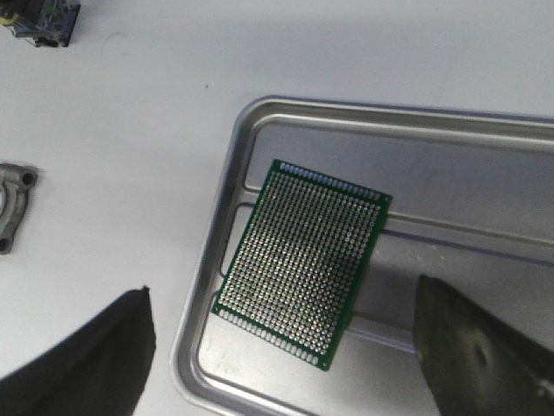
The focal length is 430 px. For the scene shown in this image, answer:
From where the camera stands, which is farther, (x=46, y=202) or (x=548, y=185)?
(x=46, y=202)

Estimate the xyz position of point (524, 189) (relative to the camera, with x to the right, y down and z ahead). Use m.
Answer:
(0.102, -0.008, 0.179)

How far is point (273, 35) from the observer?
0.782 feet

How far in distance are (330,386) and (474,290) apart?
72 mm

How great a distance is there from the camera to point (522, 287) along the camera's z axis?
0.172 meters

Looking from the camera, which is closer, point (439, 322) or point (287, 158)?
point (439, 322)

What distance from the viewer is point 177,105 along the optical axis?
24.8cm

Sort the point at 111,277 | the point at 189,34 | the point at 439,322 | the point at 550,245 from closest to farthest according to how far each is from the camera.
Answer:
the point at 439,322 → the point at 550,245 → the point at 111,277 → the point at 189,34

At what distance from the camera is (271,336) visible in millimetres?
198

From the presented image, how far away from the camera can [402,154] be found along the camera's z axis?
198mm

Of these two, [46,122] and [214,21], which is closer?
[214,21]

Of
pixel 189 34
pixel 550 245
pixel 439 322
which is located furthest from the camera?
pixel 189 34

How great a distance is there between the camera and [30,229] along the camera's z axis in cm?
26.0

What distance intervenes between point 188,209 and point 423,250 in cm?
12.0

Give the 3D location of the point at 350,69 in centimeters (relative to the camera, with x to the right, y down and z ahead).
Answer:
(3.7, -7.0, 21.9)

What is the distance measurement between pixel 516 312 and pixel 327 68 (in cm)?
14.1

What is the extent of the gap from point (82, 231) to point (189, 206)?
2.68 inches

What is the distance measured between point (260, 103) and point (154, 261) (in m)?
0.100

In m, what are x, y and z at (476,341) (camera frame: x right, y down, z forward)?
(0.038, 0.026, 0.085)

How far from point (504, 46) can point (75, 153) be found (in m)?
0.239

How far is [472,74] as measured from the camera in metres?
0.199

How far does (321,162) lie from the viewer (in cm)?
21.0

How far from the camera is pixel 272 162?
218 mm
